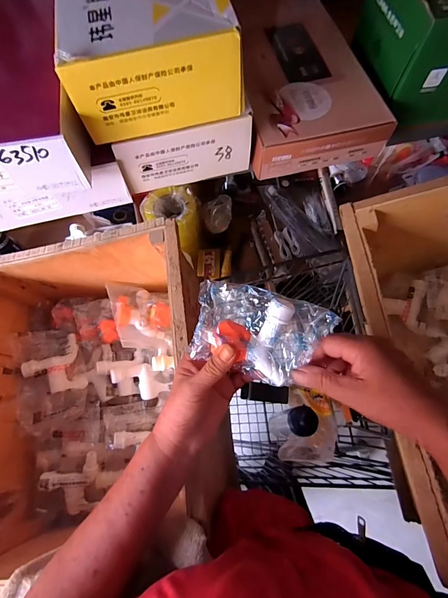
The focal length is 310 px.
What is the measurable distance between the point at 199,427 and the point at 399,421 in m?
0.18

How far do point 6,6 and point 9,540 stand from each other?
2.957ft

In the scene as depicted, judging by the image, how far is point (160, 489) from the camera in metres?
0.30

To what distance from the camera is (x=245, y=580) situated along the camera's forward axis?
0.24 m

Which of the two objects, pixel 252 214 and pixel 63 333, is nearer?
pixel 63 333

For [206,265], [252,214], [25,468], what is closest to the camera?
[25,468]

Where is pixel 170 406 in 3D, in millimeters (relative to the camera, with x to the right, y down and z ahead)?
(-53, 107, 309)

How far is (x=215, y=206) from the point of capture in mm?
841

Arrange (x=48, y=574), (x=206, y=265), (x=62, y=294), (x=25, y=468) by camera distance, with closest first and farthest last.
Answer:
1. (x=48, y=574)
2. (x=25, y=468)
3. (x=62, y=294)
4. (x=206, y=265)

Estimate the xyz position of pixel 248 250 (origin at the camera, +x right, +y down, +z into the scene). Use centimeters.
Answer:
(7.6, -14.7, 95.1)

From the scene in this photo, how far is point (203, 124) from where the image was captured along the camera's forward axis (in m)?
0.36

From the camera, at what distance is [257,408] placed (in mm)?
914

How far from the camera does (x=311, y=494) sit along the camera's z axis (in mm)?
1244

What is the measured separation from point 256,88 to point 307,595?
1.832ft

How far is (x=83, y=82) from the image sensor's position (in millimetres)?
295

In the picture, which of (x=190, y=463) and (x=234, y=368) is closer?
(x=190, y=463)

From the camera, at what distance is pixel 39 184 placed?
13.48 inches

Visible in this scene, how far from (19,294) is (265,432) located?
70.3cm

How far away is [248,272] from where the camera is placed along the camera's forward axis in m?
0.91

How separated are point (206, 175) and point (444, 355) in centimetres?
47.6

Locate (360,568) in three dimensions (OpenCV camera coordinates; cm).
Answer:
(12.3, 24.1, 27.9)

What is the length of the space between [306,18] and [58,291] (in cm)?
64.2

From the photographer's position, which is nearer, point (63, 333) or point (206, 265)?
point (63, 333)
